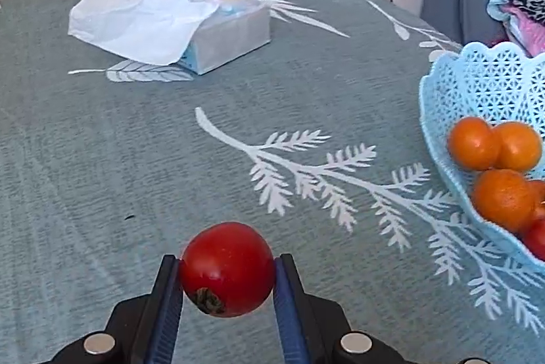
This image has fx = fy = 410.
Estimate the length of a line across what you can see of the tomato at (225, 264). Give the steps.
Physical span: about 2.8 cm
Endpoints: (219, 224), (234, 316)
Apparent span = sqrt((234 - 219)^2 + (316 - 224)^2) = 93 px
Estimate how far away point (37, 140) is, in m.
0.271
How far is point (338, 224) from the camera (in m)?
0.225
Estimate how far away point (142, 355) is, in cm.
7.5
